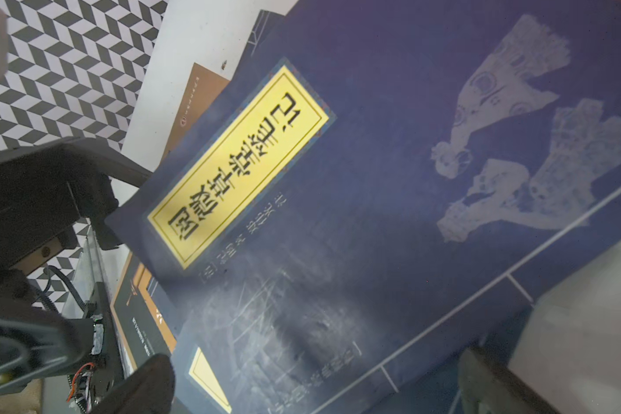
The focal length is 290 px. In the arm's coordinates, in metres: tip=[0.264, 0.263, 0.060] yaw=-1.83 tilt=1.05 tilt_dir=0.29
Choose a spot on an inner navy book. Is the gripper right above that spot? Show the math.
Inner navy book: pixel (445, 135)
Where the gripper would land: (315, 363)
Error right in the image: about 0.054 m
Error up in the image: about 0.065 m
Image right, in the arm's axes = (cos(yaw), sin(yaw)) = (cos(-1.83), sin(-1.83)) = (-0.256, -0.967)
Image up, in the arm's axes = (-sin(yaw), cos(yaw)) = (0.967, -0.256)
Move = error right * image right + error up * image up = 0.054 * (-0.256, -0.967) + 0.065 * (0.967, -0.256) = (0.049, -0.069) m
New position = tip + move = (0.264, 0.263) + (0.049, -0.069) = (0.313, 0.194) m
Distance to move = sqrt(0.049^2 + (-0.069)^2) = 0.085 m
Lined up (within 0.02 m)? 0.085 >= 0.02, so no
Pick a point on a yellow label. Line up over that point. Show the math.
Yellow label: pixel (279, 122)
Where the gripper would land: (315, 363)
Error right in the image: about 0.001 m
Error up in the image: about 0.083 m
Image right, in the arm's axes = (cos(yaw), sin(yaw)) = (cos(-1.83), sin(-1.83)) = (-0.256, -0.967)
Image up, in the arm's axes = (-sin(yaw), cos(yaw)) = (0.967, -0.256)
Move = error right * image right + error up * image up = 0.001 * (-0.256, -0.967) + 0.083 * (0.967, -0.256) = (0.080, -0.022) m
New position = tip + move = (0.264, 0.263) + (0.080, -0.022) = (0.344, 0.241) m
Distance to move = sqrt(0.080^2 + (-0.022)^2) = 0.083 m
Already lined up (within 0.02 m)? 0.083 >= 0.02, so no
